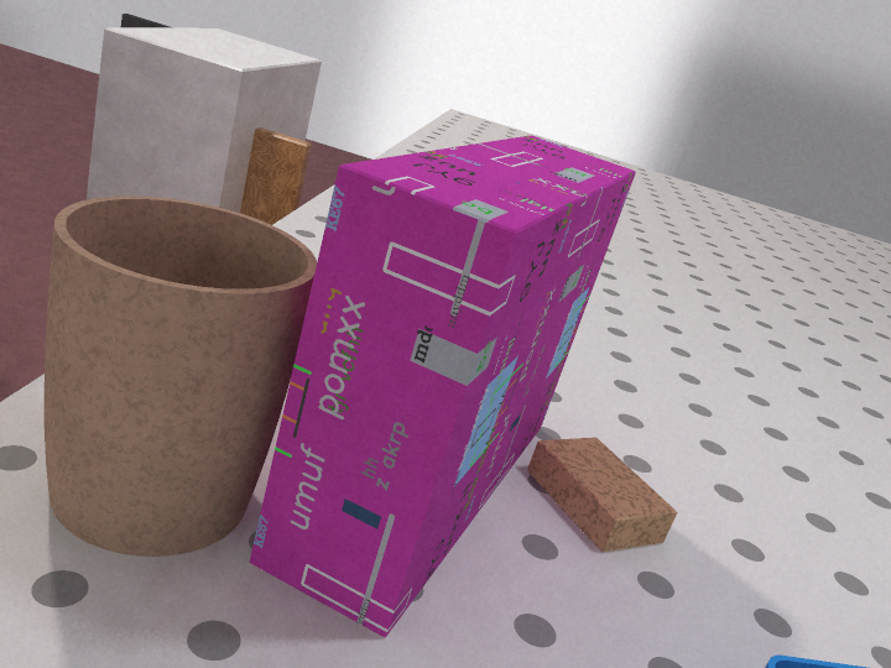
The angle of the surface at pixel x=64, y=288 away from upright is 0 deg.
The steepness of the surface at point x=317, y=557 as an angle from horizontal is 90 deg.
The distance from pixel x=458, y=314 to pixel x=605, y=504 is 16.6 centimetres.
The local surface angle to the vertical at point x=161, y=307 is 0 deg.
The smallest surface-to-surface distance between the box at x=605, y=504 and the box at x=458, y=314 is 0.7 centimetres.
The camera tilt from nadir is 68 deg.
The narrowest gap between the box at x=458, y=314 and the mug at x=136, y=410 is 0.9 centimetres.
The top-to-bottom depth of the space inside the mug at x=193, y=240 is 10.1 centimetres.
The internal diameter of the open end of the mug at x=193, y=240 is 7.9 centimetres.
